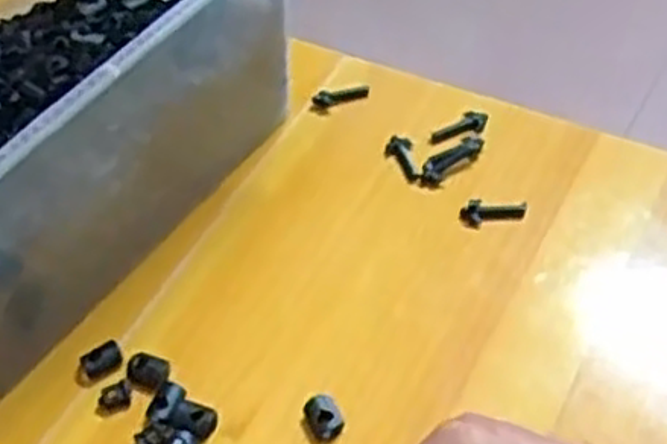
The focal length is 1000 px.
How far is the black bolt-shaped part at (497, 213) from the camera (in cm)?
55.7
